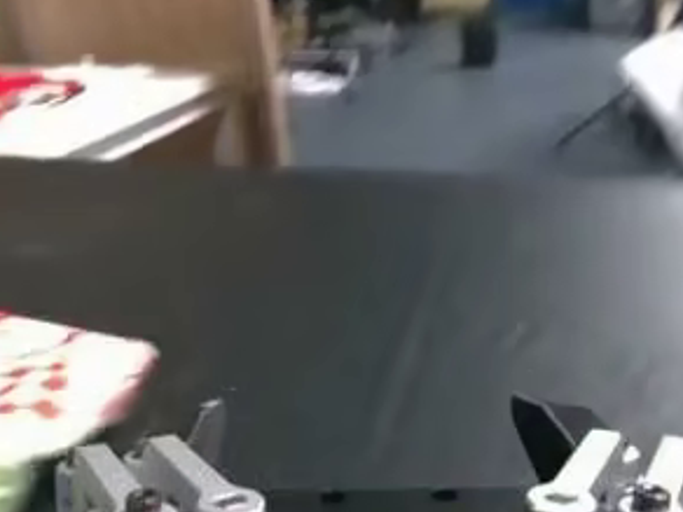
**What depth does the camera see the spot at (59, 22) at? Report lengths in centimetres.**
159.2 cm

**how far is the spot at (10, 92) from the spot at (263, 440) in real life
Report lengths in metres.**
0.889 m

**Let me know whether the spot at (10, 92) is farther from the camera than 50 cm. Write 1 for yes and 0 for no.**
1

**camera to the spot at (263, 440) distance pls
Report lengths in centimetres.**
34.6 cm

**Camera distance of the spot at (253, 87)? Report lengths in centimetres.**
135.1 cm

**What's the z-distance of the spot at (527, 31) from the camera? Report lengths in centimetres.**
637.4 cm

